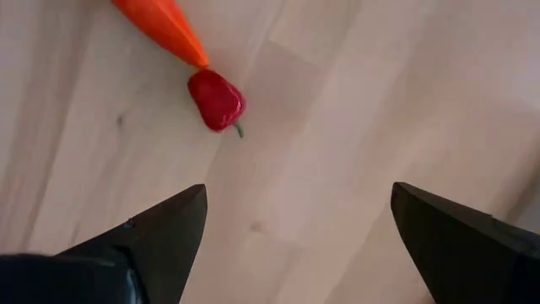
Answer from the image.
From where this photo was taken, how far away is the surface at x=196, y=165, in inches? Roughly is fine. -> ~8 inches.
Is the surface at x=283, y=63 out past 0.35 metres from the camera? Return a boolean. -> False
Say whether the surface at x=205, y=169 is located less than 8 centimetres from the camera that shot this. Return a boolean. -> False
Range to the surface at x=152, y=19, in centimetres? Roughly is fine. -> ~14 centimetres.
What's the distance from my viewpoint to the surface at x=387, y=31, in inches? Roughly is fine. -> ~7 inches.
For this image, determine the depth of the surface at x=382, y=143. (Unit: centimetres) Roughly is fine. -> ~21 centimetres.
